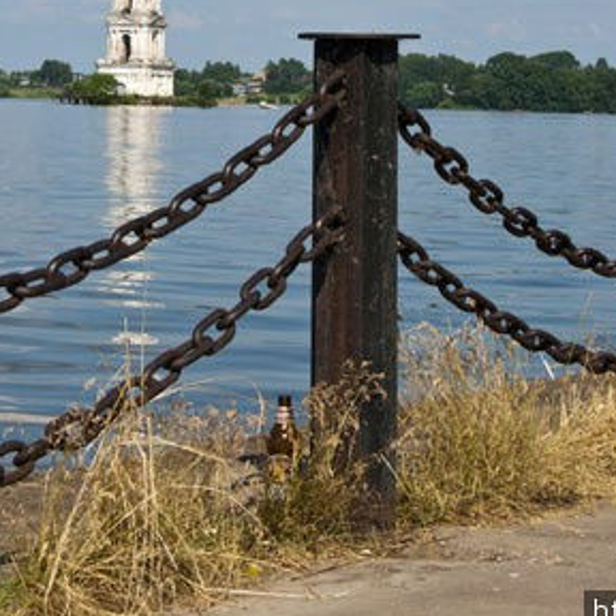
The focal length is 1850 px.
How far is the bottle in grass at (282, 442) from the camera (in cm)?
589.1
